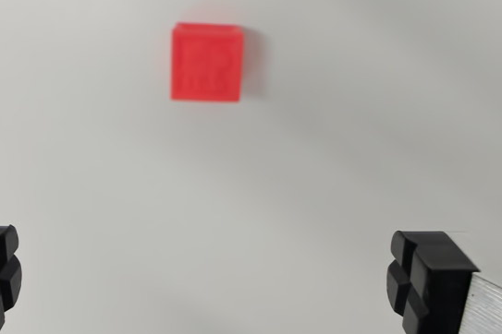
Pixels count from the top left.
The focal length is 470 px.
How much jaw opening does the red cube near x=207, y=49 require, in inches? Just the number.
2.1

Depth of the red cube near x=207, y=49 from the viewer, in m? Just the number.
0.352

